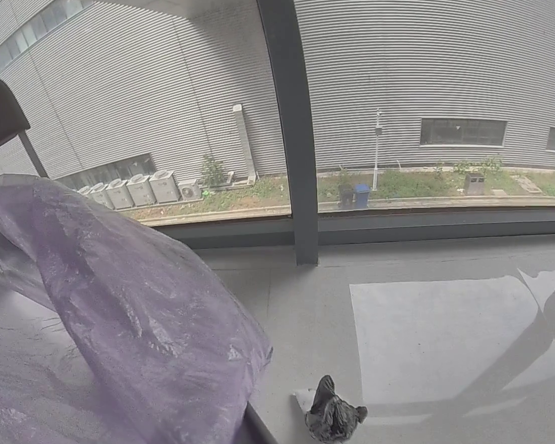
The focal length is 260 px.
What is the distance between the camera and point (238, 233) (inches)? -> approx. 33.6 in
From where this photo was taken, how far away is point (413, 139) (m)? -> approx. 0.725 m
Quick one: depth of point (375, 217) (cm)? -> approx. 83.3 cm
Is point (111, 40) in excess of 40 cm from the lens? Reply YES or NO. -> YES
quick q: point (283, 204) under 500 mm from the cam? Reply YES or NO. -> NO
